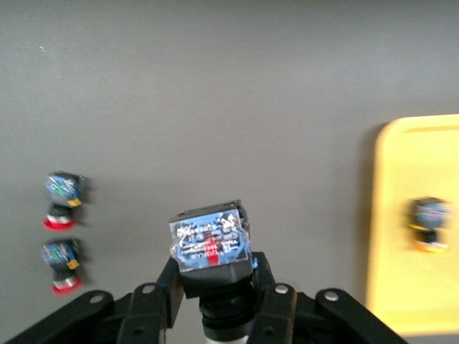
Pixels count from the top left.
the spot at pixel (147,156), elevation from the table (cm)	0.0
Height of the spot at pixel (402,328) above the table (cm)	2.4
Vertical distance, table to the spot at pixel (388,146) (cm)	3.4
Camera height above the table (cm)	39.2
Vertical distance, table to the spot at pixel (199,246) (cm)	27.4
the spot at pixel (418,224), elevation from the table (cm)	2.0
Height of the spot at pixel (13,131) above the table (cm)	0.0
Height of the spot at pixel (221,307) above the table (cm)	27.9
